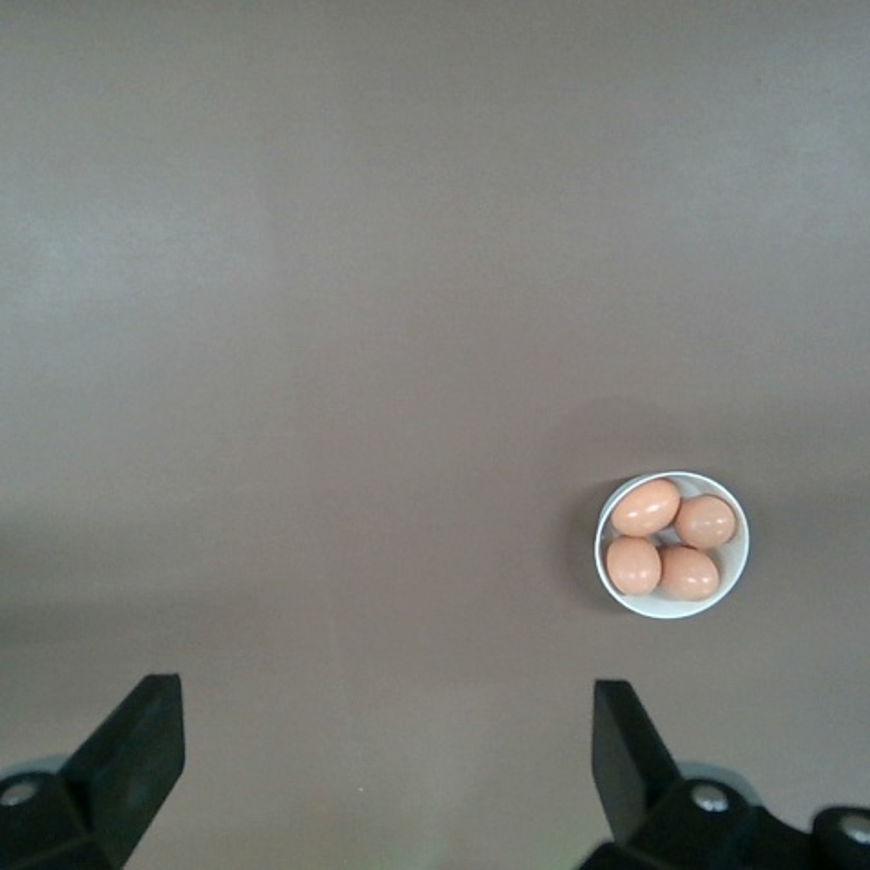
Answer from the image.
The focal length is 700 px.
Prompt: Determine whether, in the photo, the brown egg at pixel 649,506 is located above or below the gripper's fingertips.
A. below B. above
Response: B

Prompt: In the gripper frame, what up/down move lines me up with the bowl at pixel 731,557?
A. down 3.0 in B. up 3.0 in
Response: A

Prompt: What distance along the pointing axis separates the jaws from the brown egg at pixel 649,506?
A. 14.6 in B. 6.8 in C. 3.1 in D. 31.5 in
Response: A

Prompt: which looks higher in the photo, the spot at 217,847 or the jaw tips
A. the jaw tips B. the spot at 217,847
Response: A

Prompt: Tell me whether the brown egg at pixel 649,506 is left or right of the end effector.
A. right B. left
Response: A

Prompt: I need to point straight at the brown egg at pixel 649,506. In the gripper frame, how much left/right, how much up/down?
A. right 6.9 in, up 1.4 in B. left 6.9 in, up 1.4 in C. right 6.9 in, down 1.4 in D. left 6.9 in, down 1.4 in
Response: C

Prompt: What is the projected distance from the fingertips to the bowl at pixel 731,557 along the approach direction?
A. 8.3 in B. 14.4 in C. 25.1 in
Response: B

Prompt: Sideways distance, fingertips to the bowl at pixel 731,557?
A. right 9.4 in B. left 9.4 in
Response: A

